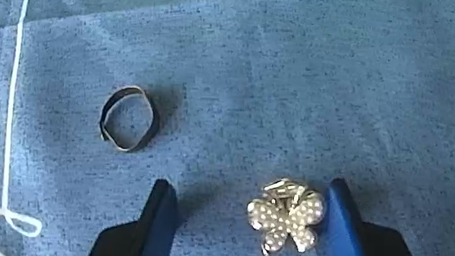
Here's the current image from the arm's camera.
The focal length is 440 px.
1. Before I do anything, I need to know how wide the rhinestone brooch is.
around 2.1 cm
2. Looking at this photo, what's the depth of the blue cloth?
around 16.0 cm
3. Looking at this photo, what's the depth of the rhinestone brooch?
around 12.1 cm
